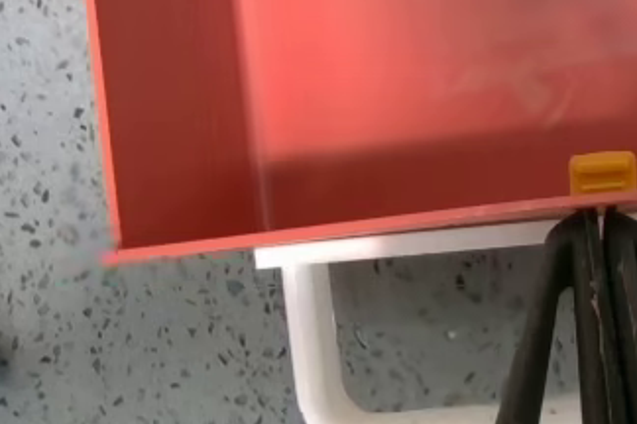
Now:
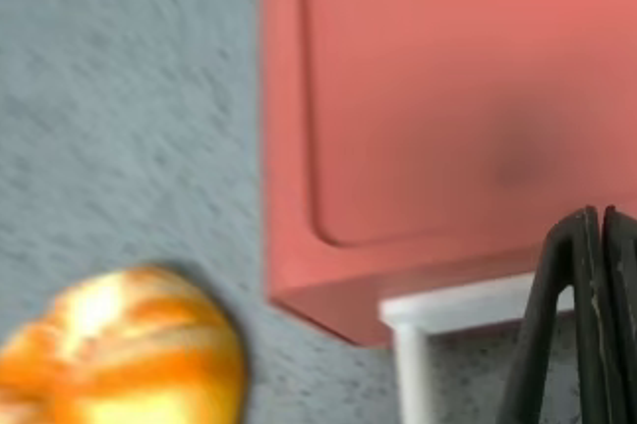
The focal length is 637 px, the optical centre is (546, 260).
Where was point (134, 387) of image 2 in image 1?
out of view
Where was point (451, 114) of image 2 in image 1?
out of view
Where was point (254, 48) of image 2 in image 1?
out of view
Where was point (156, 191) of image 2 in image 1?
out of view
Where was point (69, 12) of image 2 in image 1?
out of view
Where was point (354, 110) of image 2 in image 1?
out of view
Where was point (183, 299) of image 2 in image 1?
out of view
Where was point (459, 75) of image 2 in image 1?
out of view
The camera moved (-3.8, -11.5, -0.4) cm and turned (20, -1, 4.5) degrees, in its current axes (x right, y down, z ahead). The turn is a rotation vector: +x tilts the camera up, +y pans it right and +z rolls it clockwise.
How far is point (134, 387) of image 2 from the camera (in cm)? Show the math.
In image 1: out of view, so can't triangulate
Depth by eye ≈ 18.5 cm
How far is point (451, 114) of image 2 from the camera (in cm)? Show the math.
In image 1: out of view, so can't triangulate
Depth by eye ≈ 17.0 cm
